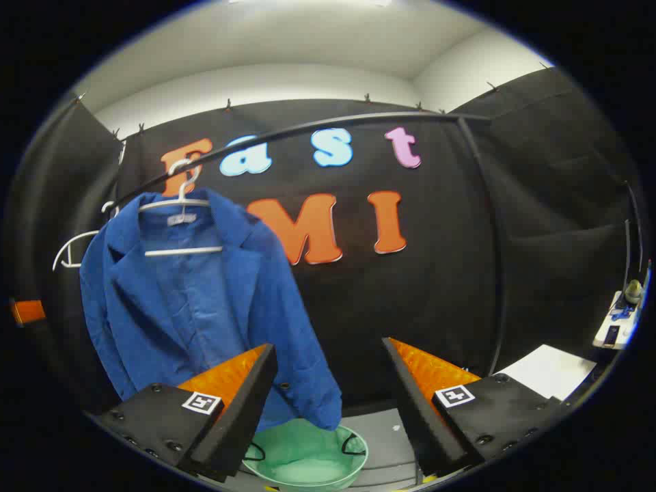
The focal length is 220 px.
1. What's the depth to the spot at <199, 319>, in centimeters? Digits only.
41.8
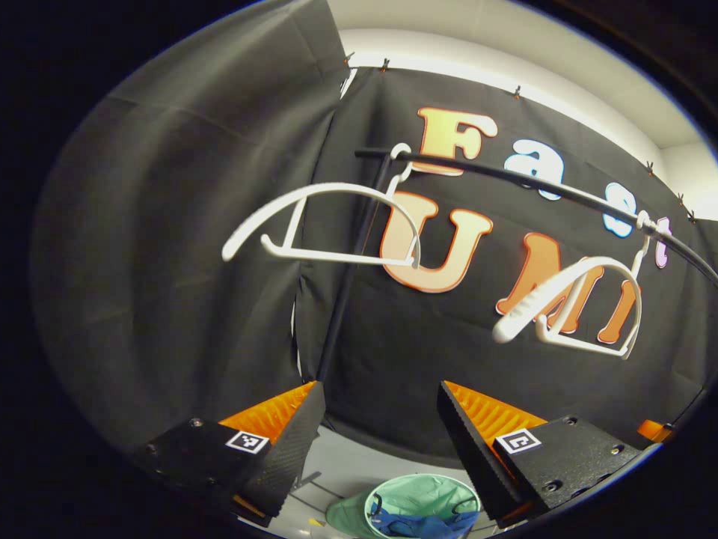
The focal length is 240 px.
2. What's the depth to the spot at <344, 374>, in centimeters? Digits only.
84.9
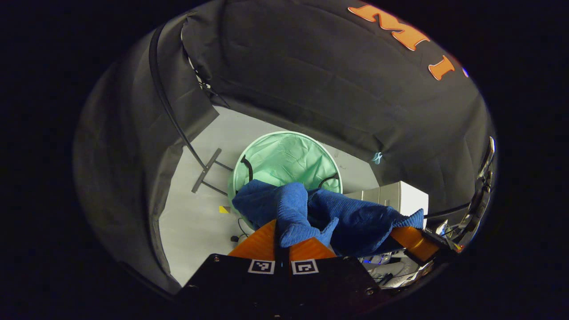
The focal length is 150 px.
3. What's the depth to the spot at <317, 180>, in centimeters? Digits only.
57.1
